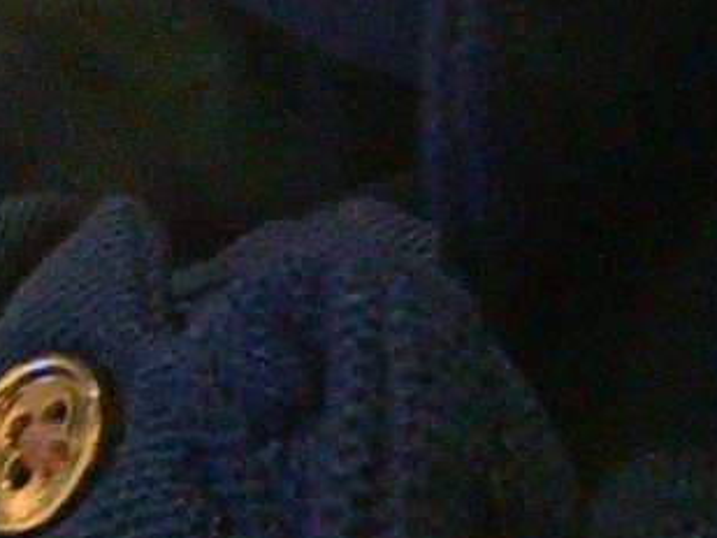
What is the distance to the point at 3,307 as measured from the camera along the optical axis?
0.251 feet

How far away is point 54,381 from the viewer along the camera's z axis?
66 millimetres

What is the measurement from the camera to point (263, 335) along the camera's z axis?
0.062 meters

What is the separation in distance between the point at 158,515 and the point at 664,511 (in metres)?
0.033

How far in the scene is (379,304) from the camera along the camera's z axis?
6.1cm

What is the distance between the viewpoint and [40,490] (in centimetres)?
6.4

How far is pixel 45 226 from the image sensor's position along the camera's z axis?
0.263ft

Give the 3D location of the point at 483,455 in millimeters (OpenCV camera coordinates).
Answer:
(8, 12, 60)

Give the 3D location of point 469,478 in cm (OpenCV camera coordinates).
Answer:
(0.7, 1.4, 5.9)

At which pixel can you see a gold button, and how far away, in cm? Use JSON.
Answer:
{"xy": [35, 446], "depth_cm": 6.5}

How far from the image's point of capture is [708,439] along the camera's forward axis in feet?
0.195

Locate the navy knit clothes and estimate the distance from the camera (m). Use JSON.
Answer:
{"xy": [381, 488], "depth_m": 0.058}

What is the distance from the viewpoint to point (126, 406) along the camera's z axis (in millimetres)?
65
